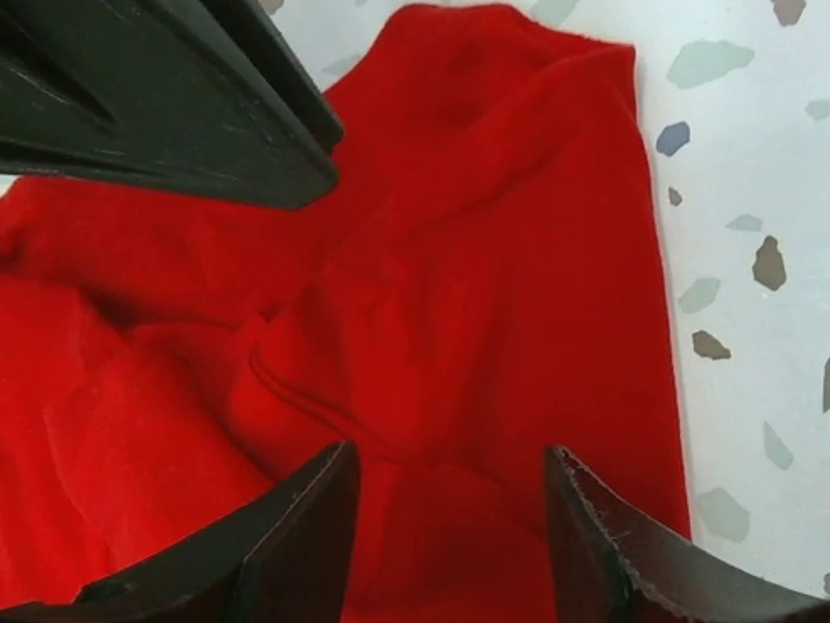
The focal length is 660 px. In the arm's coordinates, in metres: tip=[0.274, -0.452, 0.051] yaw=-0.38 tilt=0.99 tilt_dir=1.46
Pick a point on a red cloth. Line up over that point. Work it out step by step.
Red cloth: at (150, 352)
Spot straight below the gripper: (491, 452)
Error right in the picture ≈ -0.099 m
Error up in the picture ≈ 0.028 m
Picture right, in the arm's axes = (cos(yaw), sin(yaw)) = (cos(-0.38), sin(-0.38)) = (0.929, -0.371)
Picture up, in the arm's axes = (-sin(yaw), cos(yaw)) = (0.371, 0.929)
Move = error right · picture right + error up · picture up = -0.099 · (0.929, -0.371) + 0.028 · (0.371, 0.929) = (-0.082, 0.063) m
Goal = tip + move = (0.274, -0.452) + (-0.082, 0.063) = (0.192, -0.389) m
Distance to move = √((-0.082)² + 0.063²) = 0.103 m
Lined up to begin with (within 0.02 m)? 0.103 ≥ 0.02, so no
